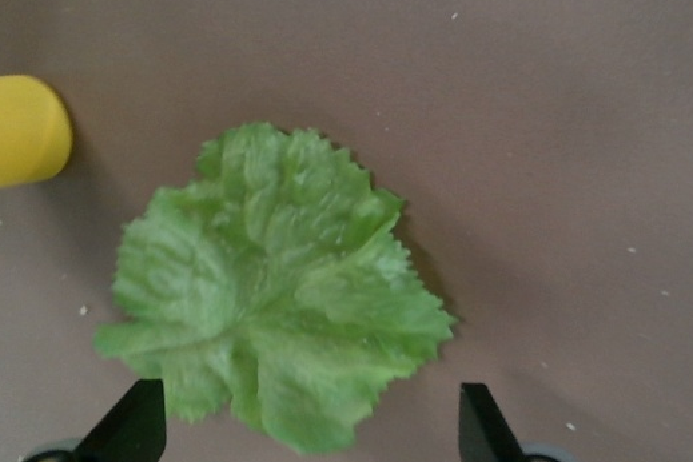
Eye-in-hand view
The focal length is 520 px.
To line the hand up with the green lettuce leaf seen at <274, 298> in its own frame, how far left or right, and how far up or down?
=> 0.017 meters to the left / 0.023 meters up
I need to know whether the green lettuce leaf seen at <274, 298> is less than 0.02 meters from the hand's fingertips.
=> No
